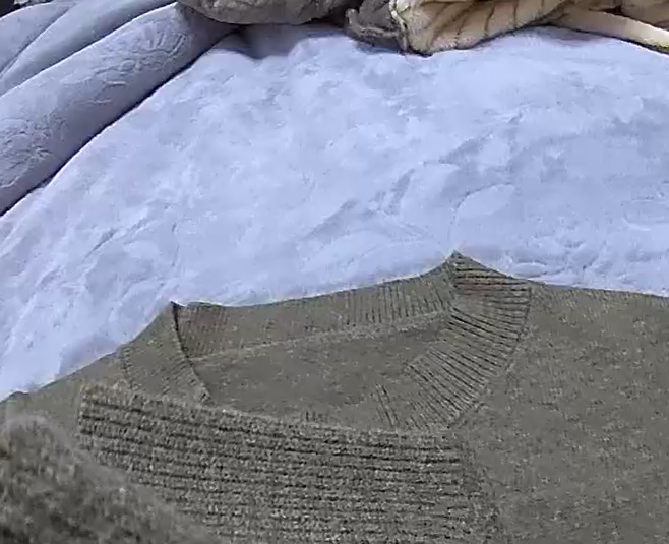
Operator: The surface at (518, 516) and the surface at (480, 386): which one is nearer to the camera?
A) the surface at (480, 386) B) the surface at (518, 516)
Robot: B
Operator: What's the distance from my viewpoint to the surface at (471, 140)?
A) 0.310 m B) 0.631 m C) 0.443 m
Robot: A
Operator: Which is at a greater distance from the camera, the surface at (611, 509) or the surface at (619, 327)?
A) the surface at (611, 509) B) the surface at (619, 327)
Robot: B
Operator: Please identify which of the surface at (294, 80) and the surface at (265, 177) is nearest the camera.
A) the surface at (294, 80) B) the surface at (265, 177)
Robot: B
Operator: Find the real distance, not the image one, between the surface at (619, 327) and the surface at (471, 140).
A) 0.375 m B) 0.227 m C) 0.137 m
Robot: C
